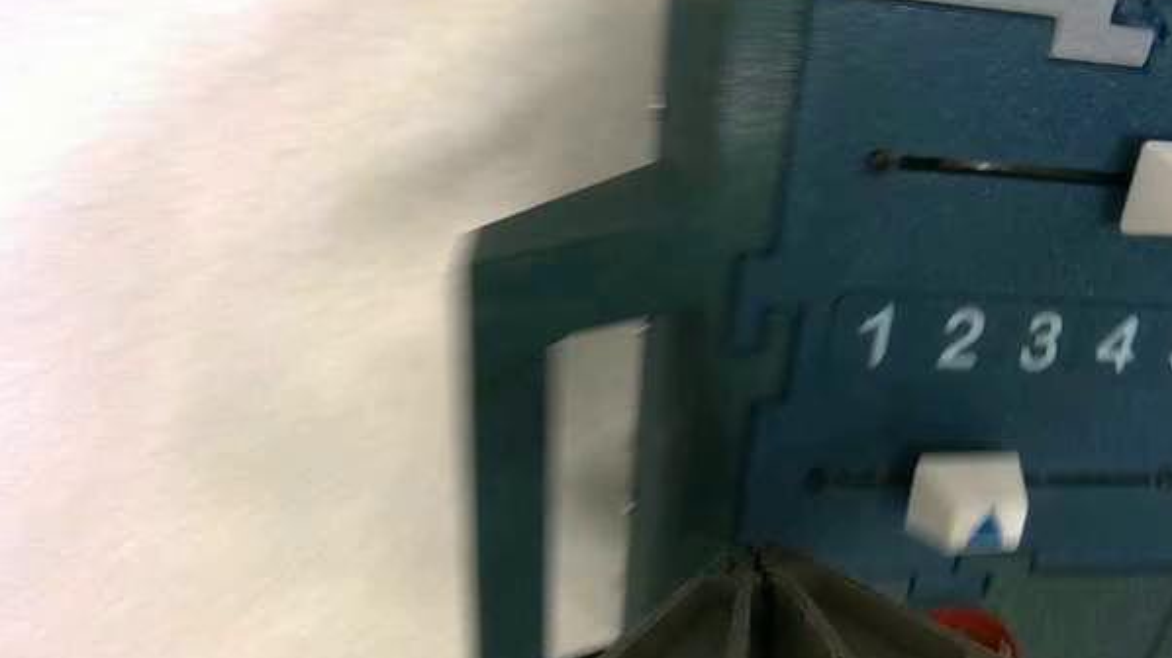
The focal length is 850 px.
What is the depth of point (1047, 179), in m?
0.132
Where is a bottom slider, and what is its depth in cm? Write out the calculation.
Position in the image: (967, 500)
Endpoints: (908, 504), (1027, 504)
Span in pixels = 1027 - 908 = 119 px
True span ~ 1.9 cm
Depth = focal length * true span / span in pixels = 850 * 1.9 / 119 = 13.6 cm
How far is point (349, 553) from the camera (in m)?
0.247
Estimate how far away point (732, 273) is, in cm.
13.1
